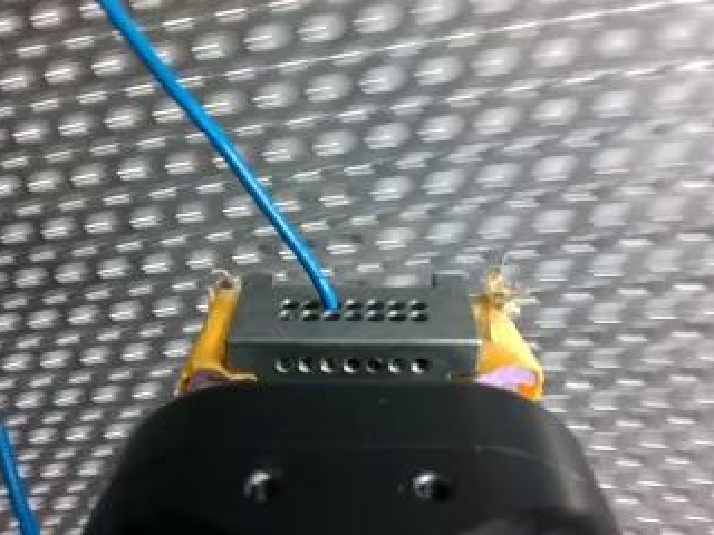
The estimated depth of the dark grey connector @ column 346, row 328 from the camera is 12 cm.
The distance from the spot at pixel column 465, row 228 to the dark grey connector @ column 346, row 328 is 15 cm.
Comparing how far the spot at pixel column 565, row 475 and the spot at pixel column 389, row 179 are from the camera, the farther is the spot at pixel column 389, row 179.
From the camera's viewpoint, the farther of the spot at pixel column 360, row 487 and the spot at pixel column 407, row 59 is the spot at pixel column 407, row 59.
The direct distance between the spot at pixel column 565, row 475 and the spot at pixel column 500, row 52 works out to 19 cm.
